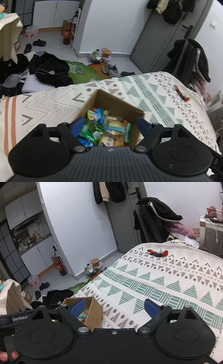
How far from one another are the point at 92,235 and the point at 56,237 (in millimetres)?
574

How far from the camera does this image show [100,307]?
0.396 m

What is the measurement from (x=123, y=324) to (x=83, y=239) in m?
1.387

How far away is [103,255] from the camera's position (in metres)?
1.768

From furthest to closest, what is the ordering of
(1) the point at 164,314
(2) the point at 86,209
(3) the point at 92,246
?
(3) the point at 92,246, (2) the point at 86,209, (1) the point at 164,314

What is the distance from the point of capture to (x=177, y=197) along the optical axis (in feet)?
2.305

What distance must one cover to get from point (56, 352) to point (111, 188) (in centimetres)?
153.8

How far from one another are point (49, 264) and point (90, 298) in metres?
2.428

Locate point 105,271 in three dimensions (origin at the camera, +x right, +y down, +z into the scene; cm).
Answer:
(-6.0, -1.5, 66.8)

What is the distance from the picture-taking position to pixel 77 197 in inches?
43.90

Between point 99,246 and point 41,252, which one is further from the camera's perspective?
point 41,252

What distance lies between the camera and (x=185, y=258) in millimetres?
534

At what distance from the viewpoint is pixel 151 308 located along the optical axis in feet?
0.357

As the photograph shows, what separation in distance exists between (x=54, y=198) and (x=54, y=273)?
5.022 ft

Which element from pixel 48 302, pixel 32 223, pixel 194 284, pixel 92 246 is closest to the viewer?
pixel 194 284

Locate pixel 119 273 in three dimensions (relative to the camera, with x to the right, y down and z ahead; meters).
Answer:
(0.027, -0.002, 0.613)

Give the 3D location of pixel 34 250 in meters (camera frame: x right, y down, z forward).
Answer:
(-1.882, -0.542, 1.853)

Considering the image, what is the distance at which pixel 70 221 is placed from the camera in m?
1.206

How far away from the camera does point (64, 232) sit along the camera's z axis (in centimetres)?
120.7

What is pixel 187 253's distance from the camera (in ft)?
1.824

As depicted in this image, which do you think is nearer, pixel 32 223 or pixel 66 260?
pixel 66 260

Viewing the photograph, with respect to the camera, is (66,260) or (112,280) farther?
(66,260)

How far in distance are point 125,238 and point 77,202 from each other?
0.954 metres
